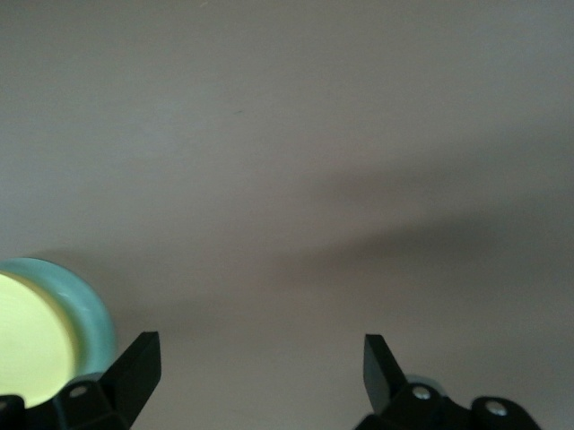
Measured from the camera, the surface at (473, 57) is 31 centimeters away.
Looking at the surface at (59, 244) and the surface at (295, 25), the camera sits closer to the surface at (295, 25).
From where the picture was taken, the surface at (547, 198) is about 33 centimeters away.
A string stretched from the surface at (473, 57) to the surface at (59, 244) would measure 46 centimeters.
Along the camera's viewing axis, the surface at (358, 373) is 38 centimeters out.
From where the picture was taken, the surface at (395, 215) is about 34 centimeters away.
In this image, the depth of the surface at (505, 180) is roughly 33 centimeters.
